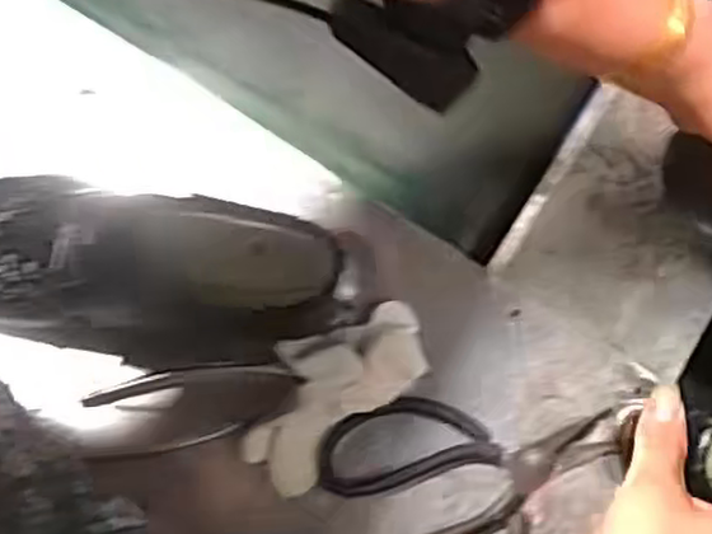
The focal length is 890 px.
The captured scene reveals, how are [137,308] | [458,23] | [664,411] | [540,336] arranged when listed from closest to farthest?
[458,23]
[664,411]
[137,308]
[540,336]

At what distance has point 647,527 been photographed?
396mm

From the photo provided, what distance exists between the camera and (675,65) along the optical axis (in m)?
0.385

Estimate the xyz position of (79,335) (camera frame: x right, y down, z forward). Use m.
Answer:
(-0.154, 0.038, 0.499)

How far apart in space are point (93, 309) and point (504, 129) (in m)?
0.273

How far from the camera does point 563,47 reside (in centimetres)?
38.0

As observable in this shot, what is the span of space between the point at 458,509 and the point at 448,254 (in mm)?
148

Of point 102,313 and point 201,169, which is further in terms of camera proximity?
point 201,169

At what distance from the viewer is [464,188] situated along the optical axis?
1.874 ft

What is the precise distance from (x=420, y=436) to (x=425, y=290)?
8.6cm

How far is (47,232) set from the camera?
474mm

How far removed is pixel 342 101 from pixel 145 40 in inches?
5.12

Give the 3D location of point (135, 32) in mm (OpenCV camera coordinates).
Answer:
(-139, -148, 562)

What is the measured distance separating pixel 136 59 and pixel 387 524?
1.054 ft

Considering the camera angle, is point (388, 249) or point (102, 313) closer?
point (102, 313)

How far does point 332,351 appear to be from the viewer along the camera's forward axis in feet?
1.664

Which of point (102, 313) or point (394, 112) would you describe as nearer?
point (102, 313)

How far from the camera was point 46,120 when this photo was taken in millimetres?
575

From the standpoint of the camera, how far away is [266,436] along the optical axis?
495mm

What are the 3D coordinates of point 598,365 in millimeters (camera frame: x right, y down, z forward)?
(143, 58, 524)

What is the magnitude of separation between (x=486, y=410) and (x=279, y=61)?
0.252 m

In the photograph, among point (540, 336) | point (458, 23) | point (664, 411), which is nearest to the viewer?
point (458, 23)

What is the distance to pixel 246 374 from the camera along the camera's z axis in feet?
1.658
